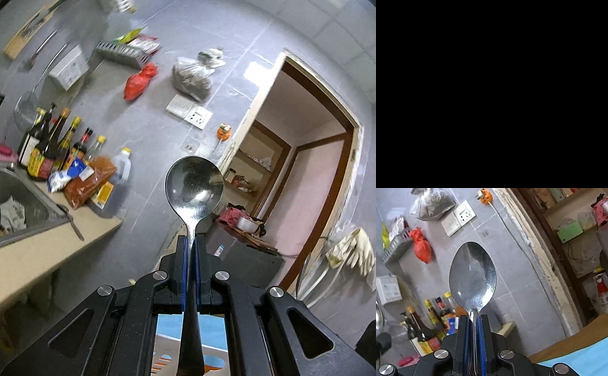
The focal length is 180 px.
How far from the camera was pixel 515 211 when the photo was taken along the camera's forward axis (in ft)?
2.06

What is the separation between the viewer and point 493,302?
2.517 feet

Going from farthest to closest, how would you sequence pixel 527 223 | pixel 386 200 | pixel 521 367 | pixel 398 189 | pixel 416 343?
pixel 386 200 → pixel 398 189 → pixel 416 343 → pixel 527 223 → pixel 521 367

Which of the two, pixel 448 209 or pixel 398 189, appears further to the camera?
pixel 398 189

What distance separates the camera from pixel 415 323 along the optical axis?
752 millimetres

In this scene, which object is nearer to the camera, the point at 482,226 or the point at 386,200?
the point at 482,226

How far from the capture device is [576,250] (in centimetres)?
168.8

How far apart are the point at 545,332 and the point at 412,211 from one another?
79.9 cm

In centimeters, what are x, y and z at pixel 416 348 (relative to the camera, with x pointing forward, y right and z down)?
(77.2, -36.4, 33.5)

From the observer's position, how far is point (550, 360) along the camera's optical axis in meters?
0.30

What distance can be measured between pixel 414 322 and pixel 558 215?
1.71 metres

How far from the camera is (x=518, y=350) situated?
2.524ft

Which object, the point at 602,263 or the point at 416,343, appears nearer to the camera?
the point at 416,343

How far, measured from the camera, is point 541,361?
32.2cm

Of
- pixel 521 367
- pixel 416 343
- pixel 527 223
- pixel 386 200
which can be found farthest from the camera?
pixel 386 200

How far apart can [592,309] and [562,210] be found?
43.46 inches

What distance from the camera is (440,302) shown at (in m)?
0.85

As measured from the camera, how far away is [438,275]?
0.87 m

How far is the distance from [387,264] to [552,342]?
39.06 inches

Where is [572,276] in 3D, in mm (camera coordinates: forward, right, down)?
(1687, 840, -51)

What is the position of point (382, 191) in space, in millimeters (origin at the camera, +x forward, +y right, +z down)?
(930, -740, -630)

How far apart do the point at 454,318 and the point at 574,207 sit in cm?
165.3

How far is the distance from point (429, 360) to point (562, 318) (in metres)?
0.66
